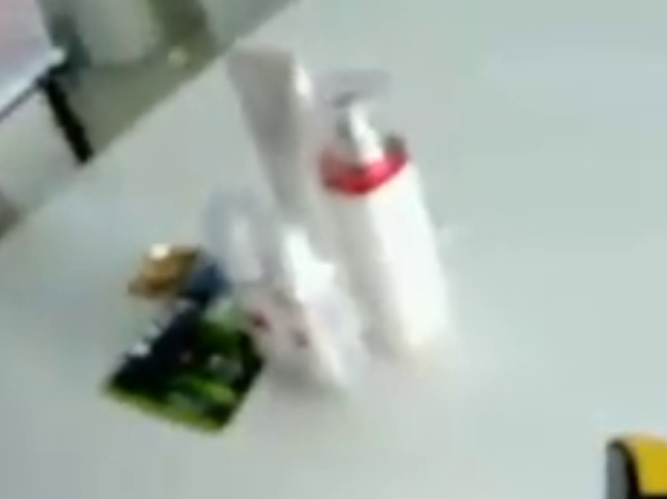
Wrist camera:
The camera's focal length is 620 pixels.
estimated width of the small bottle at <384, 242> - 4.9 cm.
